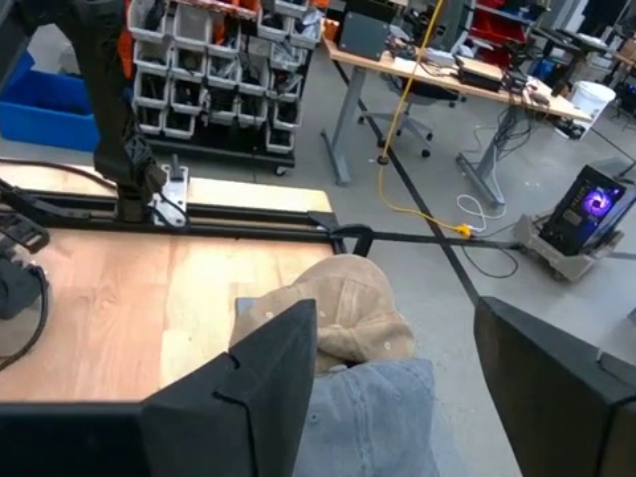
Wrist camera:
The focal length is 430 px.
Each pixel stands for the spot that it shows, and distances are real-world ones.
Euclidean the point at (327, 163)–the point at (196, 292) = 91.1 in
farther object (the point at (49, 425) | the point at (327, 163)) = The point at (327, 163)
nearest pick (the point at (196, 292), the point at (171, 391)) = The point at (171, 391)
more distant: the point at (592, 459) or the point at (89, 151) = The point at (89, 151)
